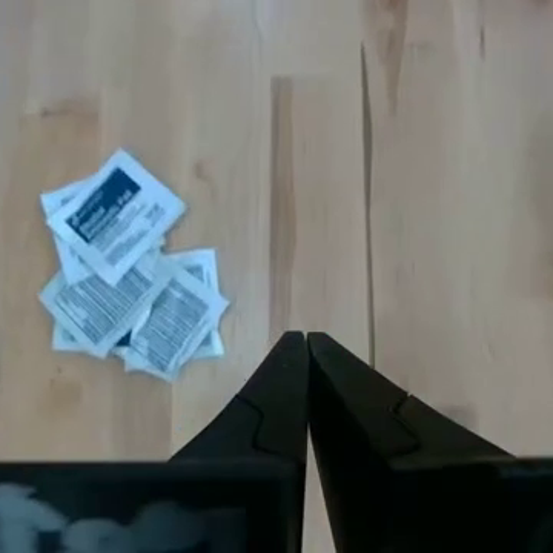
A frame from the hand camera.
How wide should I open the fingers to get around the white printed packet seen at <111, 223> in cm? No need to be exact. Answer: 5 centimeters
